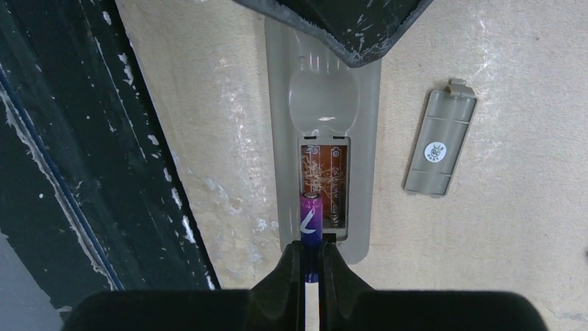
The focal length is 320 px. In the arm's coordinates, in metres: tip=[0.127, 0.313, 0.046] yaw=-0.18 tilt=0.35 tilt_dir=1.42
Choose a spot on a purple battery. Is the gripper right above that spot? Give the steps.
Purple battery: pixel (310, 228)
Spot straight below the gripper: (314, 215)
Error right in the image ≈ -0.001 m
Error up in the image ≈ 0.008 m (measured in the arm's xy plane; from this camera angle, the point appears below the landing spot)
Image right, in the arm's axes = (cos(yaw), sin(yaw)) = (cos(-0.18), sin(-0.18)) = (0.984, -0.179)
Image up, in the arm's axes = (-sin(yaw), cos(yaw)) = (0.179, 0.984)
Move = error right * image right + error up * image up = -0.001 * (0.984, -0.179) + 0.008 * (0.179, 0.984) = (0.000, 0.008) m
Target = tip + move = (0.127, 0.313) + (0.000, 0.008) = (0.127, 0.321) m
Length of the move = sqrt(0.000^2 + 0.008^2) = 0.008 m
Lined up (within 0.02 m)? 0.008 < 0.02, so yes
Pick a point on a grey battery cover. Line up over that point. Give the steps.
Grey battery cover: pixel (450, 106)
Spot straight below the gripper: (314, 215)
Error right in the image ≈ 0.065 m
Error up in the image ≈ 0.054 m
Image right, in the arm's axes = (cos(yaw), sin(yaw)) = (cos(-0.18), sin(-0.18)) = (0.984, -0.179)
Image up, in the arm's axes = (-sin(yaw), cos(yaw)) = (0.179, 0.984)
Move = error right * image right + error up * image up = 0.065 * (0.984, -0.179) + 0.054 * (0.179, 0.984) = (0.074, 0.042) m
Target = tip + move = (0.127, 0.313) + (0.074, 0.042) = (0.201, 0.355) m
Length of the move = sqrt(0.074^2 + 0.042^2) = 0.085 m
Lined up before the move (within 0.02 m)? 0.085 >= 0.02, so no
